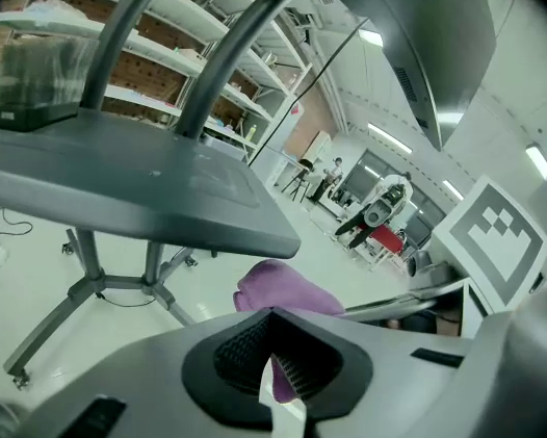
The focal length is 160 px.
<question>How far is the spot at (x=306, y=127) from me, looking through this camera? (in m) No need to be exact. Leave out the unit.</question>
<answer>3.76</answer>
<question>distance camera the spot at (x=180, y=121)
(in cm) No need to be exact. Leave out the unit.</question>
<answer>24</answer>
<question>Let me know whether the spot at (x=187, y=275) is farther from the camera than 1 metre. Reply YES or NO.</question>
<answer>NO</answer>
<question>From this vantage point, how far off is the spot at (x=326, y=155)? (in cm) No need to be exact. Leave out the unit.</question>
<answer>499</answer>
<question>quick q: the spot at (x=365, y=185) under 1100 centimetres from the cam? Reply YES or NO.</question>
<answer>YES</answer>
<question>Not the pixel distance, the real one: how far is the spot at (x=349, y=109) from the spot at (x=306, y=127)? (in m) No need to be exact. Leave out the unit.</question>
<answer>1.41</answer>
